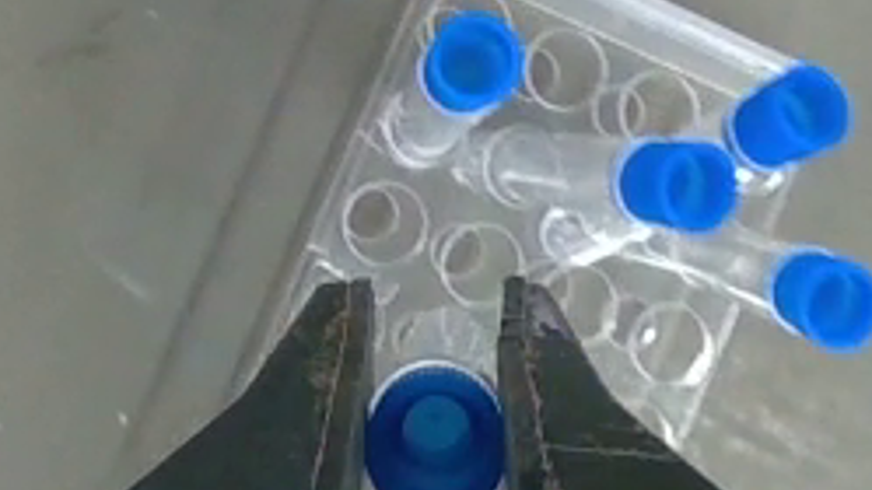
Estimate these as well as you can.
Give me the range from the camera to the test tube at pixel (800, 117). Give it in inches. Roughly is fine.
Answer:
8
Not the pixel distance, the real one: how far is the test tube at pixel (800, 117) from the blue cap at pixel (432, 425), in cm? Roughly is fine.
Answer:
10
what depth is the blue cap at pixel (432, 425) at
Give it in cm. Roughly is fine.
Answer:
12
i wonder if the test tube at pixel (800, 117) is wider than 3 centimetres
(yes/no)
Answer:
no
